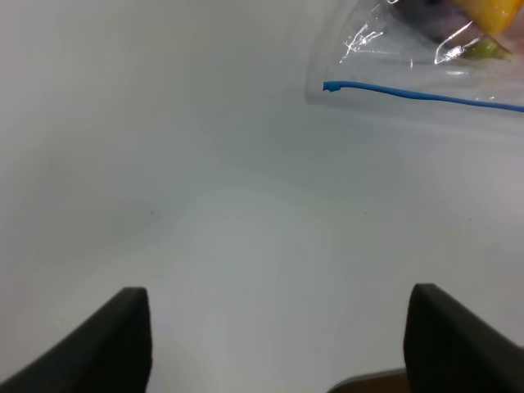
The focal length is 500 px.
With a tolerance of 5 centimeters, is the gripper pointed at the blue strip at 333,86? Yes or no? no
